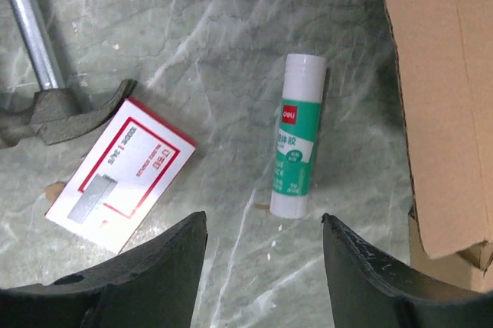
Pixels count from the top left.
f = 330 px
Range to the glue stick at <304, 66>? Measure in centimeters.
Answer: About 15.2 cm.
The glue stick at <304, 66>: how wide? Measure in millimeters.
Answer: 18 mm
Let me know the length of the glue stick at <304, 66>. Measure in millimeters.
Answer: Maybe 80 mm.
